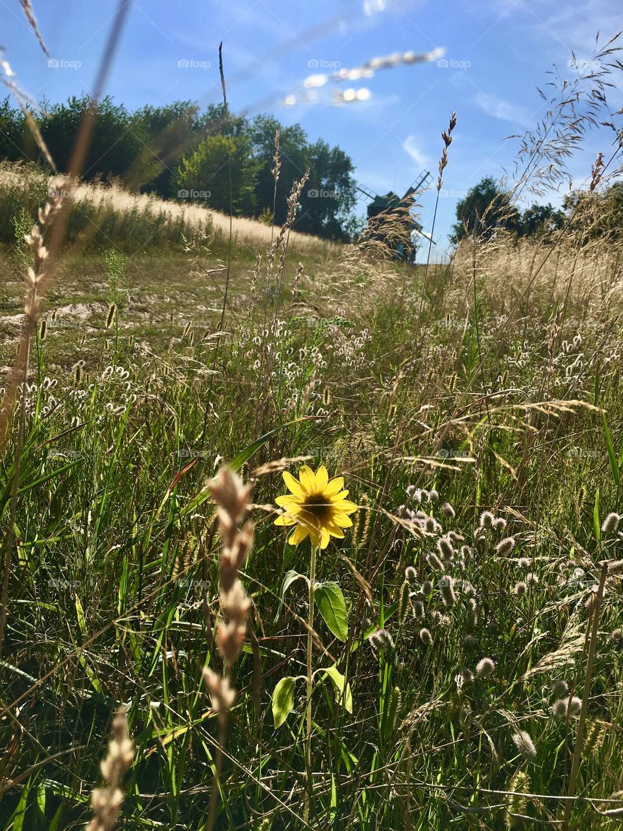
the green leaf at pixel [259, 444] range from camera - 88.0 cm
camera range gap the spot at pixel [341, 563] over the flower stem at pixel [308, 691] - 41.6 cm
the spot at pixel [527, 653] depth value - 103.8 cm
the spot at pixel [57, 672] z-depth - 98.3 cm
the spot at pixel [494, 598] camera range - 110.5 cm
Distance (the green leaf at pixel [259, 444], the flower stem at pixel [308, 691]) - 25.5 cm
